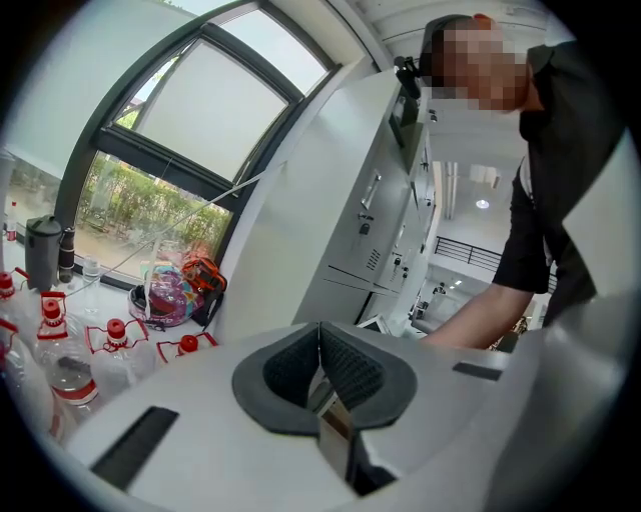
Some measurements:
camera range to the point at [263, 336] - 81 mm.
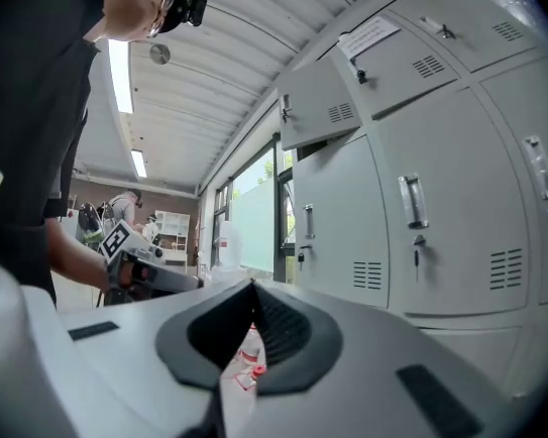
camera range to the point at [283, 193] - 1815 mm.
